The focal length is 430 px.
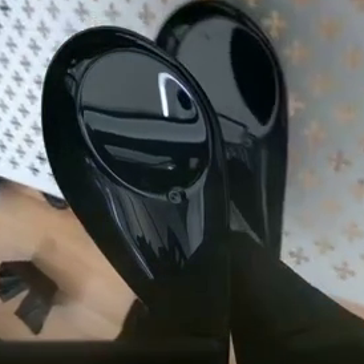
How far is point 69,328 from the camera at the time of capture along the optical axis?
577mm

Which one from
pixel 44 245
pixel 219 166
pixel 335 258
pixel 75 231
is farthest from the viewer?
pixel 44 245

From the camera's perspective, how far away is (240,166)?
0.143m

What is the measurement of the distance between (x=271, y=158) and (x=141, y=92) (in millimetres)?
49

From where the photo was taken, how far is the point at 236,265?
0.278ft

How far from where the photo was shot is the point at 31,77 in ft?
0.653

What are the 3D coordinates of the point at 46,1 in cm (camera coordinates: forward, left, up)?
(17.4, 5.5, 7.3)

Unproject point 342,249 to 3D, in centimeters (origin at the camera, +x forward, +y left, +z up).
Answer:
(14.5, -5.4, -2.3)

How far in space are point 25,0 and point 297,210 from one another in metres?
0.140

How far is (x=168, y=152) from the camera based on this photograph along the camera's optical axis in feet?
0.423

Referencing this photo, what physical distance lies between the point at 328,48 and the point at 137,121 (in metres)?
0.059

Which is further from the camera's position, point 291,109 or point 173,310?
point 291,109

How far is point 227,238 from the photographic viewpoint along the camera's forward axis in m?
0.100

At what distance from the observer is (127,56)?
12.4 cm

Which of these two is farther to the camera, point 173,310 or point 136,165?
point 136,165

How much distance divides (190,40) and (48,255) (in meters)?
0.443

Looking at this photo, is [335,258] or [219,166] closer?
[219,166]

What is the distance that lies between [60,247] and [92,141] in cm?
39.6

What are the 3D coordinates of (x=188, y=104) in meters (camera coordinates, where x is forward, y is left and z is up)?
(0.123, -0.002, 0.022)

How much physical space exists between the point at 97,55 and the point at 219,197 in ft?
0.183

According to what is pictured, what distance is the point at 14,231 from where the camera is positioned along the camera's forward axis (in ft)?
1.814

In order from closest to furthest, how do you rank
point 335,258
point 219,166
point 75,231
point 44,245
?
point 219,166 → point 335,258 → point 75,231 → point 44,245

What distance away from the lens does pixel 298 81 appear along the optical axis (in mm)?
130
